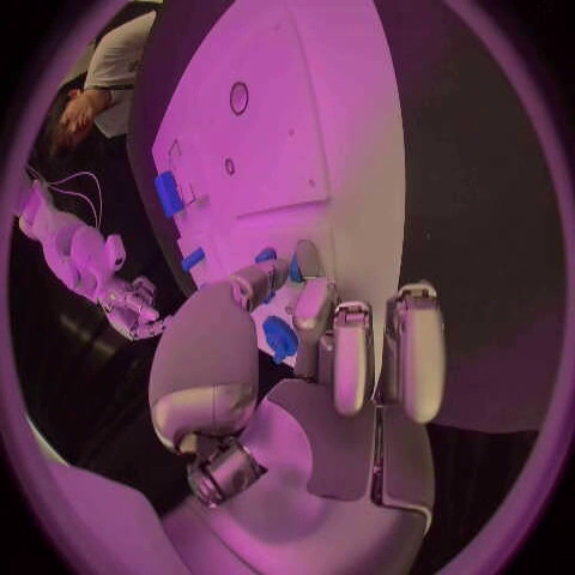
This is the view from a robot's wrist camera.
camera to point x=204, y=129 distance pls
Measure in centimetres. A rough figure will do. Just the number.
13
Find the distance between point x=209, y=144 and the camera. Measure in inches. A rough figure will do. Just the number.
5
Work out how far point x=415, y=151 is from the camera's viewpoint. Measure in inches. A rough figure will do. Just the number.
3
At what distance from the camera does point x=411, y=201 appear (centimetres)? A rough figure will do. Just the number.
8
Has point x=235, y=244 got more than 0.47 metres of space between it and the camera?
No.
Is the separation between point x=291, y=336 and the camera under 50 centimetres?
Yes.
